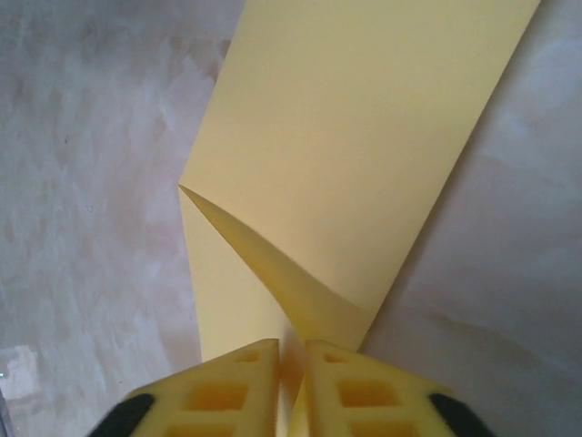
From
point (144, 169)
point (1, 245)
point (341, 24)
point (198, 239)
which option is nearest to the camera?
point (341, 24)

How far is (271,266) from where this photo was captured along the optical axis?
11.7 cm

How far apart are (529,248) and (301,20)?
0.097 meters

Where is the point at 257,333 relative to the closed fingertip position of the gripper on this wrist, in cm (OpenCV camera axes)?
(-1.2, 0.2, 2.5)

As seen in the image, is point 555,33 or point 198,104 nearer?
point 555,33

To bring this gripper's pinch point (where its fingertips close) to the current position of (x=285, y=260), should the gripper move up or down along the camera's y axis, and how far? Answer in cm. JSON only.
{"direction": "up", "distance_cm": 2.3}

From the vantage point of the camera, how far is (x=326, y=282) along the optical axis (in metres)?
0.105

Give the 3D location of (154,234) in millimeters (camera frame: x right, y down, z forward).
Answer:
(-62, 5, 161)

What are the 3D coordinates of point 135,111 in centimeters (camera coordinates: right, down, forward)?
(-7.8, -5.5, 17.7)

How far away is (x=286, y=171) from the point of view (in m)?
0.117

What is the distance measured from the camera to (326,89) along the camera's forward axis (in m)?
0.111

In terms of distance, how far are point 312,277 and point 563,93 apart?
75 millimetres

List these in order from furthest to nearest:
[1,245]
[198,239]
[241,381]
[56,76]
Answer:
1. [1,245]
2. [56,76]
3. [198,239]
4. [241,381]

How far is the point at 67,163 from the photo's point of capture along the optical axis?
0.219 meters

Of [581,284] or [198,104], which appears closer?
[581,284]

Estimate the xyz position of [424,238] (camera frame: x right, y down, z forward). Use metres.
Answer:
(0.034, 0.004, 0.091)

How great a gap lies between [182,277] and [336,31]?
0.352 feet

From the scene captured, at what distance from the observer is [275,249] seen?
0.117 m

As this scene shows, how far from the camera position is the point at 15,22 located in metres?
0.295

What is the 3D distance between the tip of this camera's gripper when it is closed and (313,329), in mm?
14

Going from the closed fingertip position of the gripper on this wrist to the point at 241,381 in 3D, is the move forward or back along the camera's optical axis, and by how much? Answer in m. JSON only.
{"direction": "back", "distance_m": 0.023}

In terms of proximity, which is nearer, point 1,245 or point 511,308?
point 511,308

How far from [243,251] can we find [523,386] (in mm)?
87

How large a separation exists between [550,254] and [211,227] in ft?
0.345

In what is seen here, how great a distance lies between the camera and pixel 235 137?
133mm

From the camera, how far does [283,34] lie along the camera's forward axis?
123 millimetres

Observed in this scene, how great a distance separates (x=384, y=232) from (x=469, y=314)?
0.029 meters
